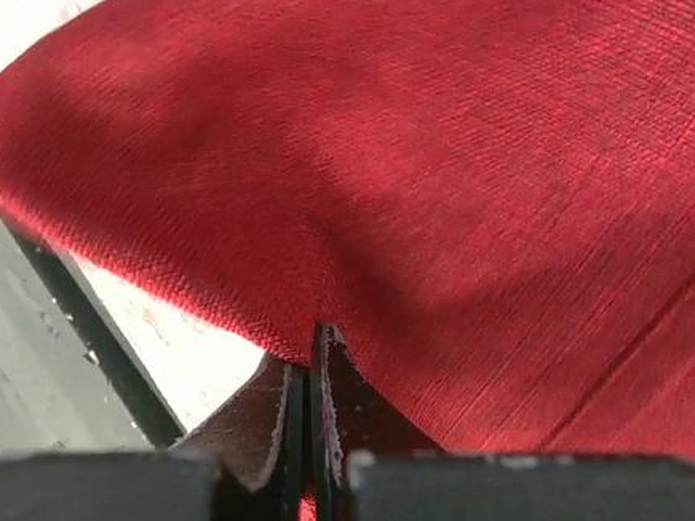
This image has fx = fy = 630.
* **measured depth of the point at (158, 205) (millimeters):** 120
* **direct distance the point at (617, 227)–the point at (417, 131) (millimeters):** 43
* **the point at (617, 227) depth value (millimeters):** 120
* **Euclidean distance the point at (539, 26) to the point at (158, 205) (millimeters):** 78
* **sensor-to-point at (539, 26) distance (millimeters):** 113
